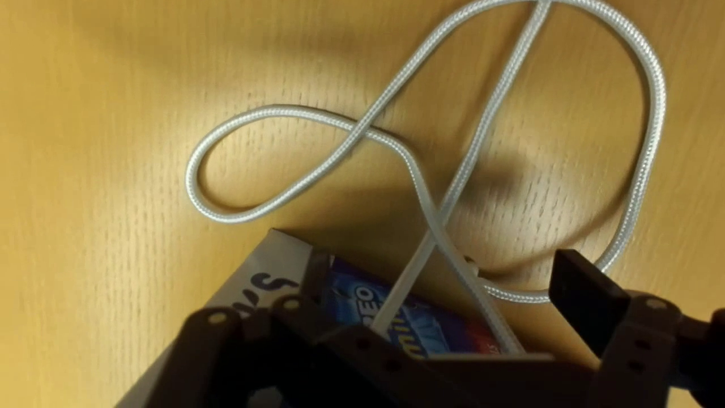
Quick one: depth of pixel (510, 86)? 20cm
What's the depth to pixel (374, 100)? 21cm
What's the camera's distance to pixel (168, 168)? 23cm
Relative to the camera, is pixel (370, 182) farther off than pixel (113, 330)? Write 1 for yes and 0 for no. 0
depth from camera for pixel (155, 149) 23cm
